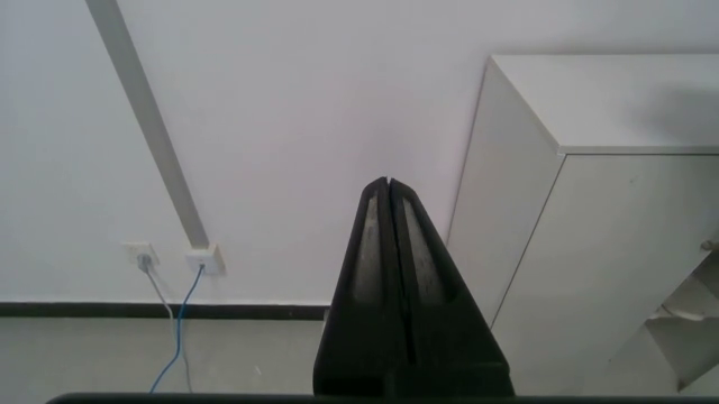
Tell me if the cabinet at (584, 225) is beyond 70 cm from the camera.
no
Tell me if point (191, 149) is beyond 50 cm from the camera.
yes
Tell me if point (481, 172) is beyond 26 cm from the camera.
yes
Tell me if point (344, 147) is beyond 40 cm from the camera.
yes
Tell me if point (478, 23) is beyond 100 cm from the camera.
no
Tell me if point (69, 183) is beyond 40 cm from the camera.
yes
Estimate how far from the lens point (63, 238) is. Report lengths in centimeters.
about 90.6 cm
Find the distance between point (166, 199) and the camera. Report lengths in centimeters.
about 80.7 cm
